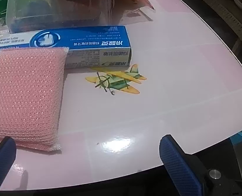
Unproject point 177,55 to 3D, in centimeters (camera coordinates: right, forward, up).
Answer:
(8.3, 24.7, 6.0)

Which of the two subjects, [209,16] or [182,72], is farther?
[209,16]

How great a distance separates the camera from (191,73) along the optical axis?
0.231 metres

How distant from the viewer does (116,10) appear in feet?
0.995

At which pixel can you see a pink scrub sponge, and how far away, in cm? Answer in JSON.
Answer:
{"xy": [25, 96], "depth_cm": 14.6}

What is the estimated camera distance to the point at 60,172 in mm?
146

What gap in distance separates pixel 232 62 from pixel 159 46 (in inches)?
5.23

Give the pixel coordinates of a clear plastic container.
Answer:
[58,8]

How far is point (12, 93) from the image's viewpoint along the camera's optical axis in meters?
0.145

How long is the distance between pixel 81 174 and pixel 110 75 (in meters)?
0.118

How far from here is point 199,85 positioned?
0.220 metres

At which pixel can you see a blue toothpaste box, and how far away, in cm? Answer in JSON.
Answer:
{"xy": [58, 42], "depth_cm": 19.2}

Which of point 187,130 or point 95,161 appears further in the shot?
point 187,130

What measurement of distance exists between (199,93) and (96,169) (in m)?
0.151

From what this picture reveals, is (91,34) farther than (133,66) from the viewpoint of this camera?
No

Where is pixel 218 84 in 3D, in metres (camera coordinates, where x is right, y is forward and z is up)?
(0.137, 0.224, 0.016)

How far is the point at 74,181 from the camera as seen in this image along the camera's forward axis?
144 mm

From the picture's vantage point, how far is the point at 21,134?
0.449 feet

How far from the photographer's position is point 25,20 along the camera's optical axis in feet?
0.632

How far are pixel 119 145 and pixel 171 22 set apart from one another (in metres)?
0.243
